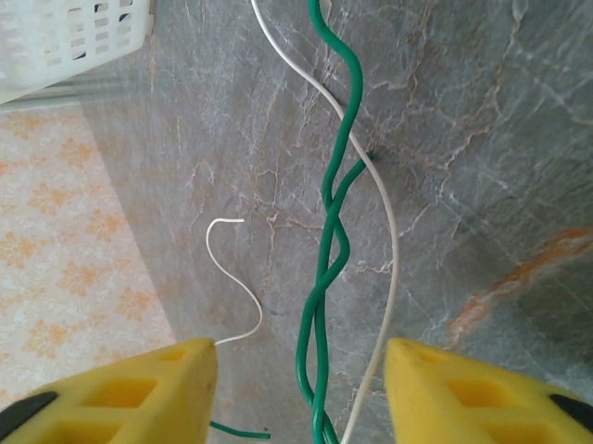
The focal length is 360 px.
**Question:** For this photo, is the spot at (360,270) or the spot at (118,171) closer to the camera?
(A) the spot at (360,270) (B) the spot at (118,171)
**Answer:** (A) the spot at (360,270)

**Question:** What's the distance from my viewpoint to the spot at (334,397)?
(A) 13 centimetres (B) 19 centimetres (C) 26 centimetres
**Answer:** (B) 19 centimetres

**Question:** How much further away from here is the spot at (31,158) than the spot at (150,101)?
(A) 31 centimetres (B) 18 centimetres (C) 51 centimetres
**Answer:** (A) 31 centimetres

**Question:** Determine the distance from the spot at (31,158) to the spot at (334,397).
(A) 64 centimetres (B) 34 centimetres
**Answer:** (A) 64 centimetres

